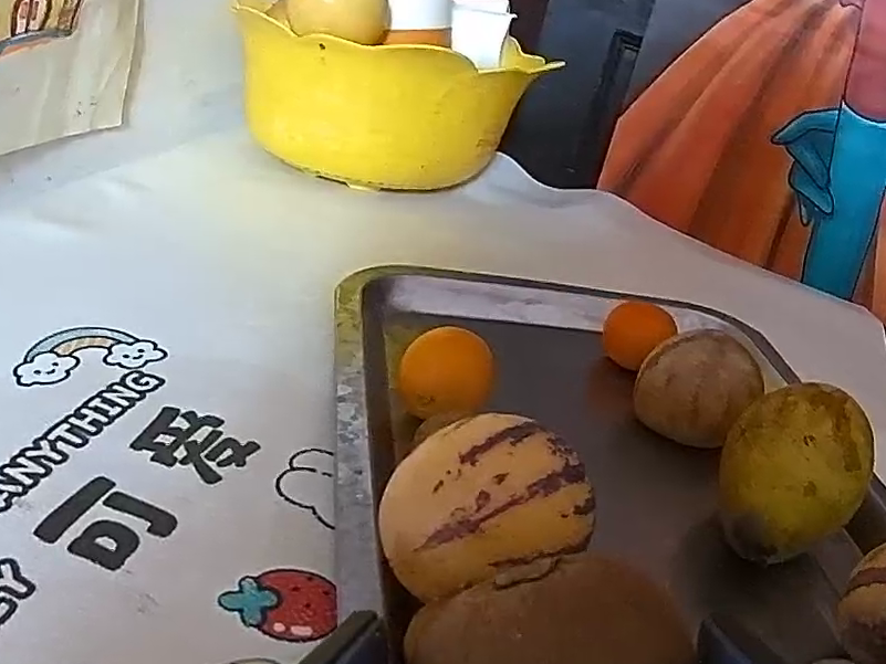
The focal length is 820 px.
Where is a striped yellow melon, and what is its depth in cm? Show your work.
Pixel: (491, 494)
Opposite edges: (380, 533), (582, 465)
Size in the image = √((582 - 380)² + (533 - 465)²) = 213 px
Physical size ≈ 5.1 cm
Distance = focal length · physical size / size in the image = 820 · 5.1 / 213 = 19.6 cm
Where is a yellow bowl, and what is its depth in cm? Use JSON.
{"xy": [394, 115], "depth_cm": 43.8}
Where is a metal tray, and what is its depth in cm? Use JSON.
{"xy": [652, 484], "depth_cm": 29.1}
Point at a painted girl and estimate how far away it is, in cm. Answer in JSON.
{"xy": [830, 135], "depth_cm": 78.4}
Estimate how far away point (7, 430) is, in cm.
21.5
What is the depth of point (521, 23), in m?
0.751
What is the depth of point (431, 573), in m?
0.184
